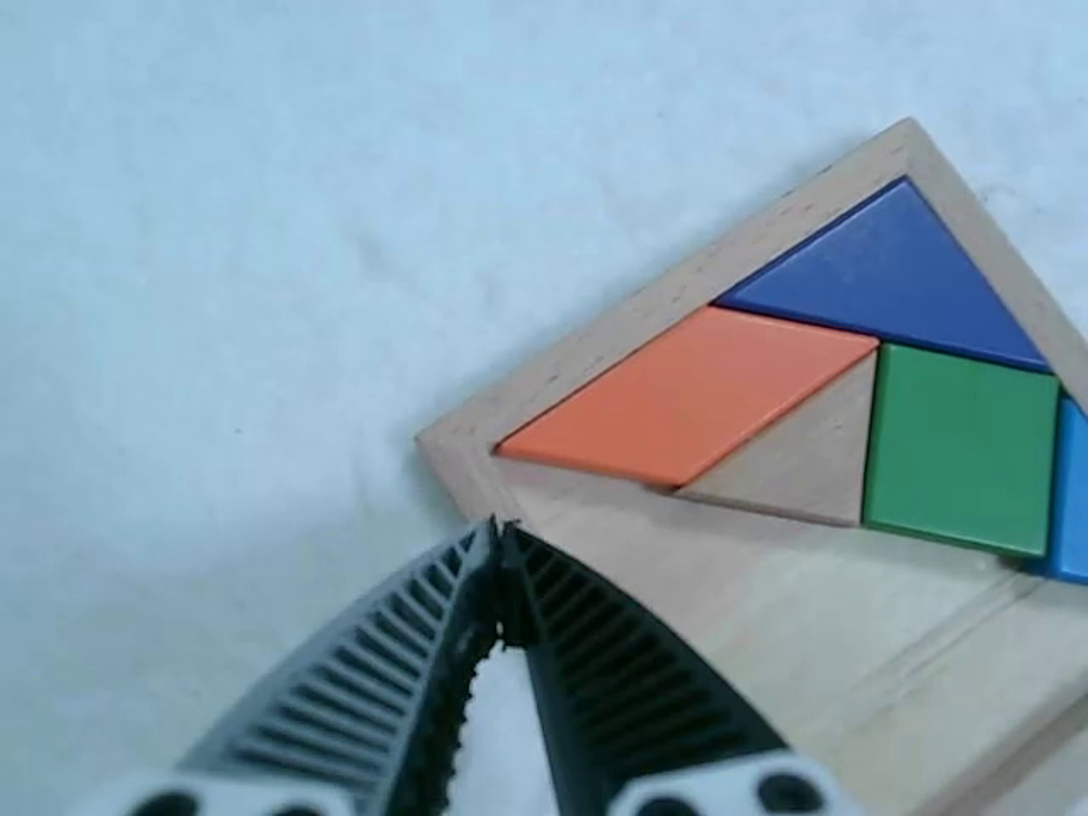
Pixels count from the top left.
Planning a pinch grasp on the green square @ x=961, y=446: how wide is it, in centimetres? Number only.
3.4
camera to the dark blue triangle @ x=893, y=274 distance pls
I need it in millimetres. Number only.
149
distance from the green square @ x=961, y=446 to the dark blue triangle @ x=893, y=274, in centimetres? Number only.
3.5
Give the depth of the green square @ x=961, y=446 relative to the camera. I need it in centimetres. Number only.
14.3
